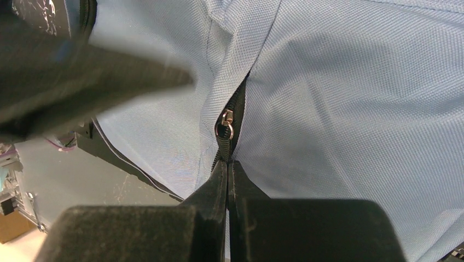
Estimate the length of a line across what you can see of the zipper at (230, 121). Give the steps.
Physical size ≈ 1.5 cm
Edge pixels: (217, 119), (240, 124)
Size in the image = √((240 − 217)² + (124 − 119)²) = 24 px
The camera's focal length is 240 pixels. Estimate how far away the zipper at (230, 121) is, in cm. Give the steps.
Depth = focal length × physical size / size in the image = 240 × 1.5 / 24 = 15.0 cm
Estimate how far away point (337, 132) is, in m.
0.131
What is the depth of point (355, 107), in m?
0.125
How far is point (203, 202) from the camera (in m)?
0.080
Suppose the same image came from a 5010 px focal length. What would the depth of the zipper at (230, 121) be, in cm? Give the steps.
Depth = focal length × physical size / size in the image = 5010 × 1.5 / 24 = 313.1 cm
